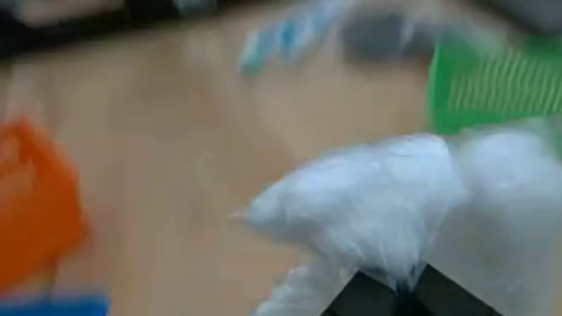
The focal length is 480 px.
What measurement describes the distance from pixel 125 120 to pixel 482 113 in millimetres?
339

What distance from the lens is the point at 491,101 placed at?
0.408m

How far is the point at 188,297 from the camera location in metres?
0.317

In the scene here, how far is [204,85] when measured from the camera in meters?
0.525

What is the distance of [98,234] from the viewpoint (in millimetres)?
373

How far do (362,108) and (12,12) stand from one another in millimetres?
423

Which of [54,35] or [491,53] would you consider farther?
[54,35]

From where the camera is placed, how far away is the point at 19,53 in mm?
615

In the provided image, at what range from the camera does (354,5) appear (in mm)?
599

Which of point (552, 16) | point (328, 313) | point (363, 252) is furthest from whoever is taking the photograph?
point (552, 16)

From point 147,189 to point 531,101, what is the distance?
0.337m

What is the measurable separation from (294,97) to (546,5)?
8.225ft

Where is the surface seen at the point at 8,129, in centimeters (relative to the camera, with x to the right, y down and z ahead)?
(-20.8, -2.1, 39.7)

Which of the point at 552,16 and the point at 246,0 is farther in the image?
the point at 552,16

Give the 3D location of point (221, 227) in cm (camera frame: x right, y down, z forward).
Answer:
(-4.3, 5.2, 36.2)

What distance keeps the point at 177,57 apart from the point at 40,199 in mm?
291

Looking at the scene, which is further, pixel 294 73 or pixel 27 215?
pixel 294 73

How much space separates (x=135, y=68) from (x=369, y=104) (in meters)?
0.276

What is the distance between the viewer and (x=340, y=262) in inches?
3.85

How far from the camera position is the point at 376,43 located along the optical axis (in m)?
0.521

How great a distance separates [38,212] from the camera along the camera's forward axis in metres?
0.325

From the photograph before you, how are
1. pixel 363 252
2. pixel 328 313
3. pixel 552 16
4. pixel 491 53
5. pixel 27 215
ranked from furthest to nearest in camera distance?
pixel 552 16 > pixel 491 53 > pixel 27 215 > pixel 363 252 > pixel 328 313

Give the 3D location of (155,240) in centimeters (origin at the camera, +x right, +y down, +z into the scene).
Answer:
(-9.0, 6.1, 36.0)
